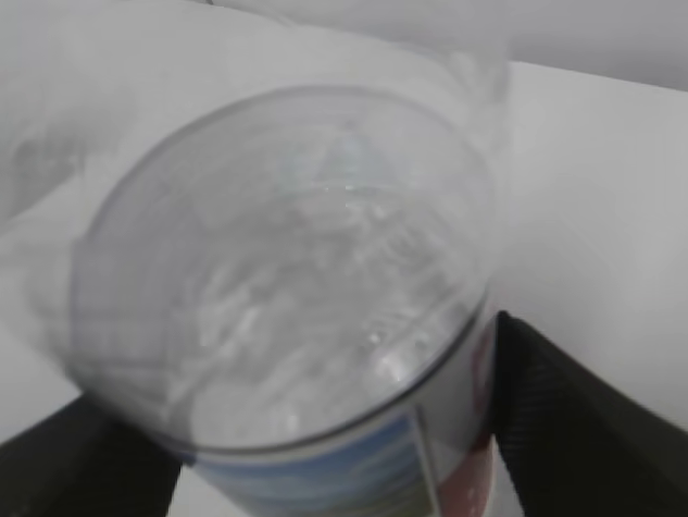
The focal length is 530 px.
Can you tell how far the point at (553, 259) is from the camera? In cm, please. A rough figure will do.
approx. 21 cm
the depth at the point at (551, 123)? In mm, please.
approx. 260 mm
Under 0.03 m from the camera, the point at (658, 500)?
no
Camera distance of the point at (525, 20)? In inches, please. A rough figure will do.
approx. 12 in
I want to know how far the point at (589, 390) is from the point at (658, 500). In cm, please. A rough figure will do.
approx. 2 cm
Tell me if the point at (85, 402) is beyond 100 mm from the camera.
no
